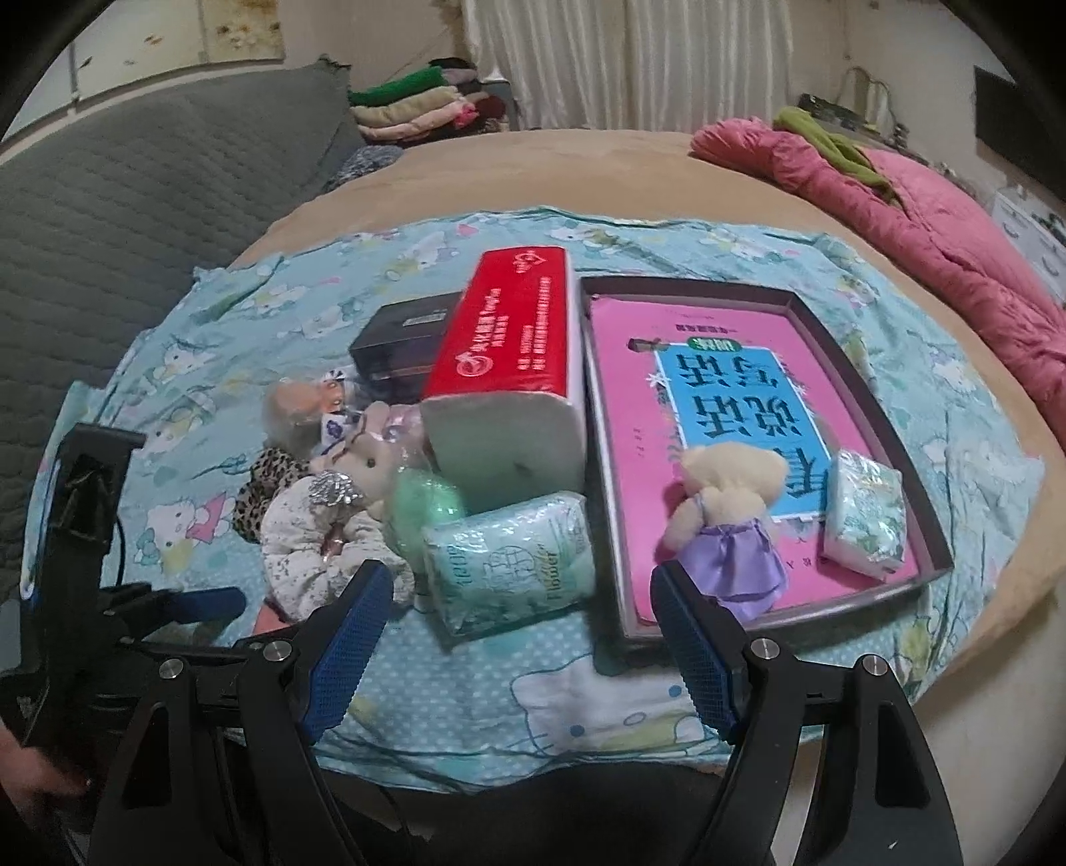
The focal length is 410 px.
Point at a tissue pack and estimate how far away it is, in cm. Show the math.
Position in the image: (516, 563)
Opposite edges: (430, 587), (590, 544)
Apparent size = √((590 − 430)² + (587 − 544)²) = 166 px
True size ≈ 7.6 cm
Distance = focal length × true size / apparent size = 410 × 7.6 / 166 = 18.8 cm
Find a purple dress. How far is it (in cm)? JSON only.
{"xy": [734, 563], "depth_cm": 16.6}
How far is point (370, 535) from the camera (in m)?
0.211
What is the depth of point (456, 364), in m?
0.198
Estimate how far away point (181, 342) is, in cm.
41.2
